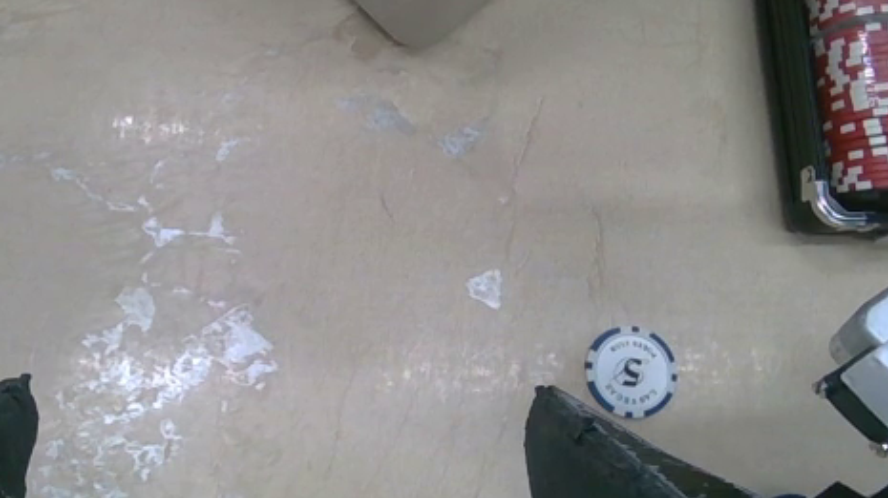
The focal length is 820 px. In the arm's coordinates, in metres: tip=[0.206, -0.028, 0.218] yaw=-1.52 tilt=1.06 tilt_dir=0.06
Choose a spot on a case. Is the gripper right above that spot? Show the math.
Case: pixel (871, 48)
Going straight down, the gripper lands at: (308, 427)
Error right in the picture ≈ 0.235 m
Error up in the picture ≈ 0.154 m
Picture right, in the arm's axes = (cos(yaw), sin(yaw)) = (cos(-1.52), sin(-1.52)) = (0.051, -0.999)
Picture up, in the arm's axes = (-sin(yaw), cos(yaw)) = (0.999, 0.051)
Move = error right × picture right + error up × picture up = 0.235 × (0.051, -0.999) + 0.154 × (0.999, 0.051) = (0.166, -0.227) m
Target = tip + move = (0.206, -0.028) + (0.166, -0.227) = (0.372, -0.255) m
Length of the move = √(0.166² + (-0.227)²) = 0.281 m
Lined up (within 0.02 m)? 0.281 ≥ 0.02, so no
